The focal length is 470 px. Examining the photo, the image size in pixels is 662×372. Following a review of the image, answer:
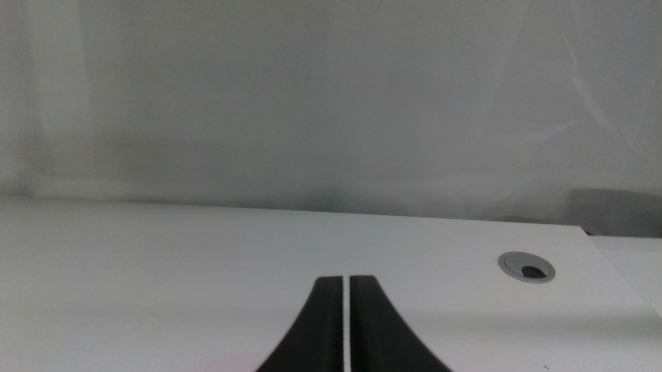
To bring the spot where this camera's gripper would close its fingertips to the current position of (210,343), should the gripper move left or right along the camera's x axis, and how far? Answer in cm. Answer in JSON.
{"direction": "left", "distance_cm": 10.2}

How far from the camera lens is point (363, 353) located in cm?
8.5

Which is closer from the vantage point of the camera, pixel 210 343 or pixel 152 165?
pixel 210 343

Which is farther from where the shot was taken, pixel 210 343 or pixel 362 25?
pixel 362 25

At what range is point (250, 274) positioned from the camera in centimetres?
45.9

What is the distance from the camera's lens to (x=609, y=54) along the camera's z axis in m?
0.572

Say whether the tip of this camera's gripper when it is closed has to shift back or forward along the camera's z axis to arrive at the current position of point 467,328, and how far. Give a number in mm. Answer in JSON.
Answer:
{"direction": "forward", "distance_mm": 284}

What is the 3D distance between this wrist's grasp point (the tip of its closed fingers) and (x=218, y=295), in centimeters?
33.3

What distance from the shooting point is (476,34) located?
21.35 inches

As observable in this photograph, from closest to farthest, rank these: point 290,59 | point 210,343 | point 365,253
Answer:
point 210,343, point 365,253, point 290,59

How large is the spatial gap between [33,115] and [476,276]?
53.8 centimetres

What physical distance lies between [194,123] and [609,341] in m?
0.481

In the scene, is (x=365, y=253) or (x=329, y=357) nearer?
(x=329, y=357)

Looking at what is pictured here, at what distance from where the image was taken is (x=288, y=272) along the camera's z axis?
1.524 ft

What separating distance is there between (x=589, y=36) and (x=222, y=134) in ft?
1.490

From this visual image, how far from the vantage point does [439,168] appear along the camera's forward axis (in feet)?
2.008

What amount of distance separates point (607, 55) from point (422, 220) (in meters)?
0.301

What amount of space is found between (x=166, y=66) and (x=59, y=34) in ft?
0.386

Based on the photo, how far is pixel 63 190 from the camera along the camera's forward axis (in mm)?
602

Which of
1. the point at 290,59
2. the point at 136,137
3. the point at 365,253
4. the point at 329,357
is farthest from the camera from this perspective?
the point at 136,137

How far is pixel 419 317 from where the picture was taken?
0.412 meters

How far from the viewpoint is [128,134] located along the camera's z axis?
22.47 inches

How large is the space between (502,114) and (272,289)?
0.361 m

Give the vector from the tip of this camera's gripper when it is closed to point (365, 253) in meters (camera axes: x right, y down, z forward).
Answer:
(0.031, 0.043, 0.386)

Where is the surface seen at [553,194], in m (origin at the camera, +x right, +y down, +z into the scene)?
(0.306, 0.014, 0.645)

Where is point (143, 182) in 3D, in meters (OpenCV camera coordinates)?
(-0.239, -0.003, 0.597)

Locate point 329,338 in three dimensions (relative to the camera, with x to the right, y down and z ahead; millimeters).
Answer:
(0, 28, 85)
